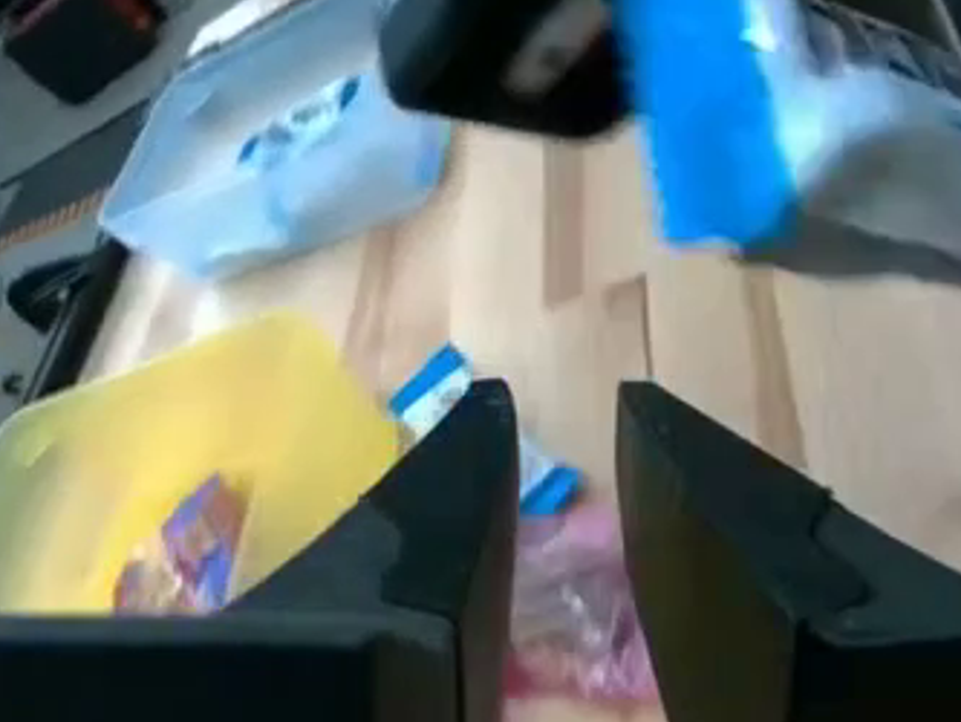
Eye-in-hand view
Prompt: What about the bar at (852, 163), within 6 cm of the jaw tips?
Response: Yes

